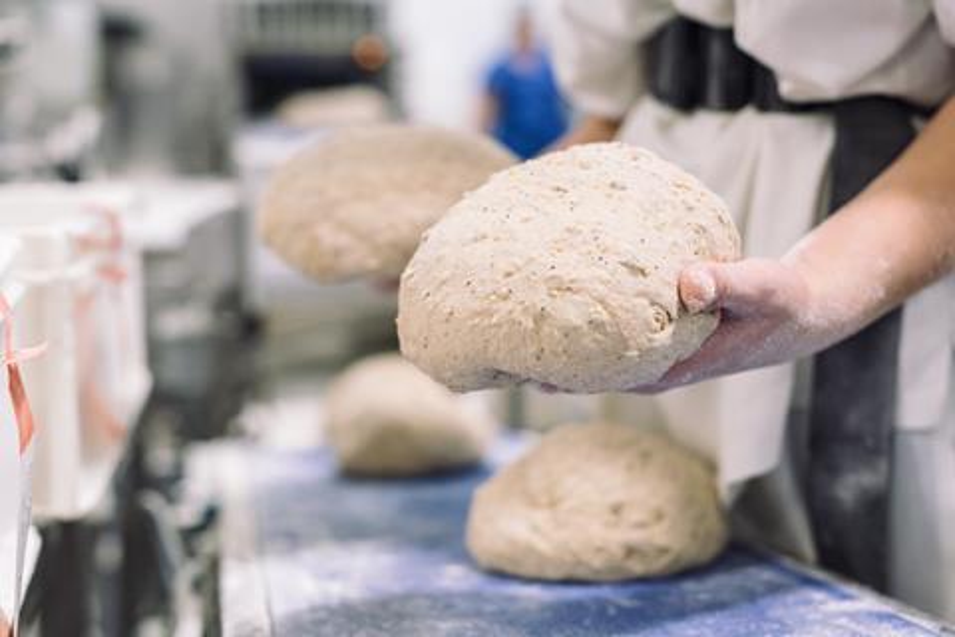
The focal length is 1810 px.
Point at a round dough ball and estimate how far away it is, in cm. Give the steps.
Location: (566, 275)
Opposite edges: (398, 331), (729, 215)
Size in pixels = sqrt((729 - 398)**2 + (331 - 215)**2) = 351 px
Physical size ~ 23.0 cm
Distance = focal length * physical size / size in pixels = 1810 * 23.0 / 351 = 118.6 cm
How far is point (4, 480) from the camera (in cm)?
113.7
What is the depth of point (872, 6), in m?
1.345
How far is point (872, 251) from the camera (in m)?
1.257
